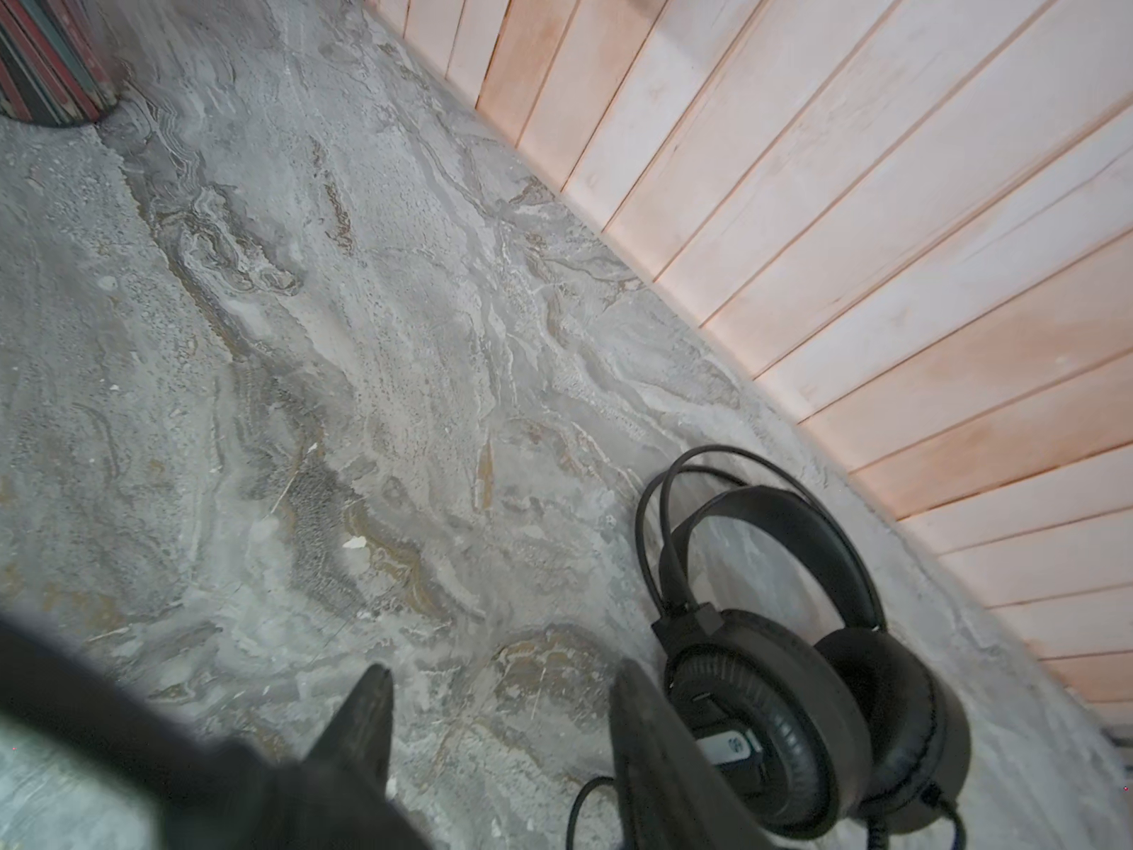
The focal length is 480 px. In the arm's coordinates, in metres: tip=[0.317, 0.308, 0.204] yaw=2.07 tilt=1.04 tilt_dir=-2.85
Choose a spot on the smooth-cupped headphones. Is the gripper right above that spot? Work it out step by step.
Smooth-cupped headphones: at (828, 727)
Going straight down, the gripper lands at: (375, 708)
Gap right in the picture ≈ 0.204 m
Gap up in the picture ≈ -0.011 m
Picture right, in the arm's axes = (cos(yaw), sin(yaw)) = (cos(2.07), sin(2.07)) = (-0.479, 0.878)
Picture up, in the arm's axes = (-sin(yaw), cos(yaw)) = (-0.878, -0.479)
Move = gap right × picture right + gap up × picture up = 0.204 × (-0.479, 0.878) + (-0.011) × (-0.878, -0.479) = (-0.088, 0.184) m
Goal = tip + move = (0.317, 0.308) + (-0.088, 0.184) = (0.229, 0.492) m
Distance to move = √((-0.088)² + 0.184²) = 0.204 m
Lined up (within 0.02 m)? 0.204 ≥ 0.02, so no
